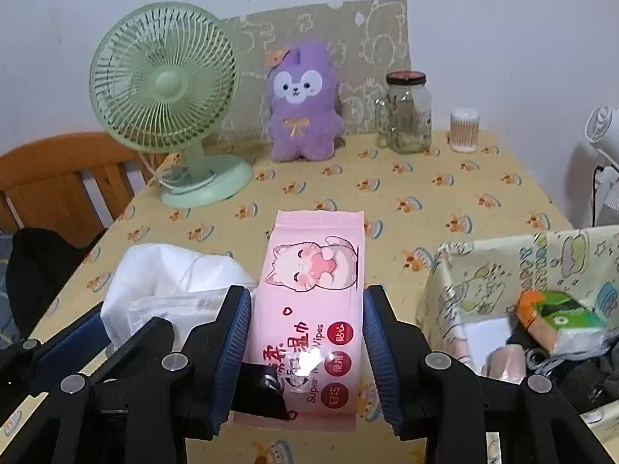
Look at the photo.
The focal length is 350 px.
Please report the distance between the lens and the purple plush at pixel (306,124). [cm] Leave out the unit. 59.7
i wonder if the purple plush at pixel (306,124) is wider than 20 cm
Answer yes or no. no
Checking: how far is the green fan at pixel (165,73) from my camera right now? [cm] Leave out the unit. 39.6
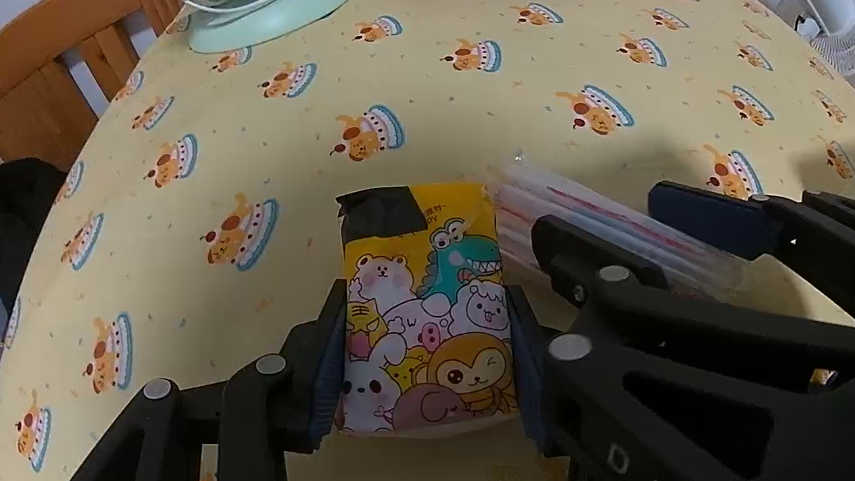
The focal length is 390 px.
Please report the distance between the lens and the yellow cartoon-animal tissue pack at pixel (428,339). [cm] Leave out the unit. 9.6
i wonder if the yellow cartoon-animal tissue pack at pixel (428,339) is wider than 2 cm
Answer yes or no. yes
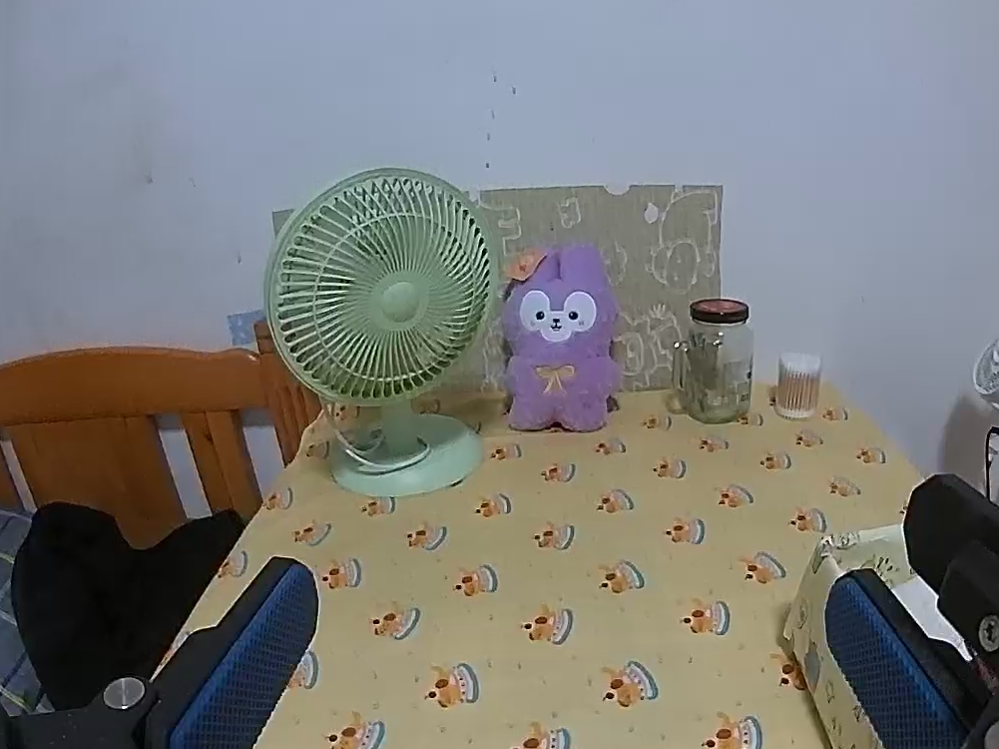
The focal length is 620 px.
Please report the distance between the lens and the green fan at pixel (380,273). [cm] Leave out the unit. 49.5
